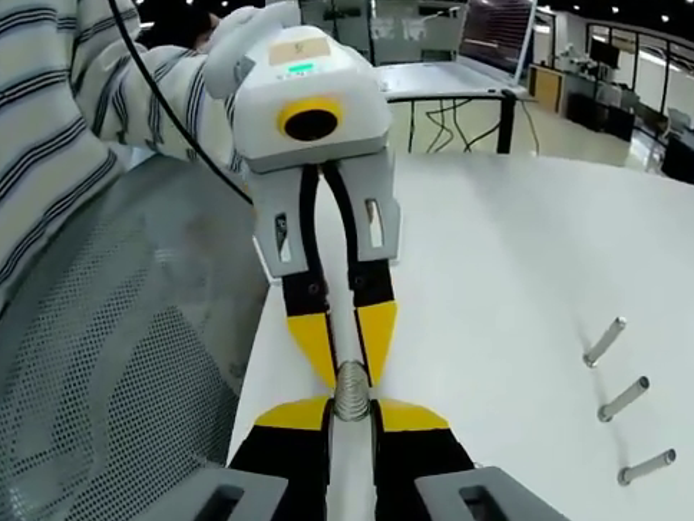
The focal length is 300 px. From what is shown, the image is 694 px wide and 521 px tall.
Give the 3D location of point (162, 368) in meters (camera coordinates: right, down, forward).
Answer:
(-0.151, 0.087, 0.205)

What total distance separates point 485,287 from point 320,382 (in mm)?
184

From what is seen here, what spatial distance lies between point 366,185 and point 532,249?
0.875 ft

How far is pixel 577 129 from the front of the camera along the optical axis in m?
2.98

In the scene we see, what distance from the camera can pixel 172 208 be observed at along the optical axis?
0.886 ft

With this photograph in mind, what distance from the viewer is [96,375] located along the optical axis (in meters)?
0.15

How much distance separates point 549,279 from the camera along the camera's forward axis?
0.919 feet

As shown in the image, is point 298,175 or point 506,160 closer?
point 298,175

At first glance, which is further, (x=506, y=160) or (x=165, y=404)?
(x=506, y=160)

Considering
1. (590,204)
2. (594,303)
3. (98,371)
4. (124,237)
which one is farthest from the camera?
(590,204)

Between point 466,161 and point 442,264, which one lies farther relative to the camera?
point 466,161

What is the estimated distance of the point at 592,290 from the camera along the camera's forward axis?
0.26 meters

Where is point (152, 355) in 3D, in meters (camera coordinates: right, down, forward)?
(-0.157, 0.076, 0.201)

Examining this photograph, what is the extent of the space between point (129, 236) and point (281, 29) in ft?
0.70

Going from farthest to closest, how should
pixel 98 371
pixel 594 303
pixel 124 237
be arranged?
pixel 594 303 > pixel 124 237 > pixel 98 371

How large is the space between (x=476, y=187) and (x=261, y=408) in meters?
0.42

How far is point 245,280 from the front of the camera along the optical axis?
320mm

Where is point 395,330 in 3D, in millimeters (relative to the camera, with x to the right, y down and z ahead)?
(42, 62, 260)

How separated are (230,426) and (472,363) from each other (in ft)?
0.73

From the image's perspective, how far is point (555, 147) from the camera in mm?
2437

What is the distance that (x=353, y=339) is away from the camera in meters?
0.26

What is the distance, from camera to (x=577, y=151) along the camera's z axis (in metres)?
2.39

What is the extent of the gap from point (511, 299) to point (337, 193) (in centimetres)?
20.9
